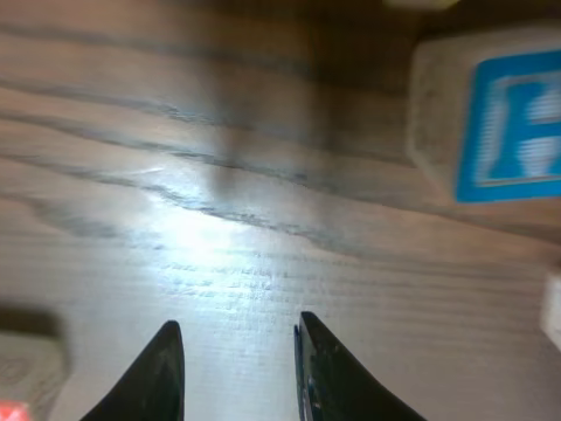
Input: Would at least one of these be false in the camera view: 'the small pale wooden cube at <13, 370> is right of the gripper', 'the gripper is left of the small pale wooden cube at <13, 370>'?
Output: yes
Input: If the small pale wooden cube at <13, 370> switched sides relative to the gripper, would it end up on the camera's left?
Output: no
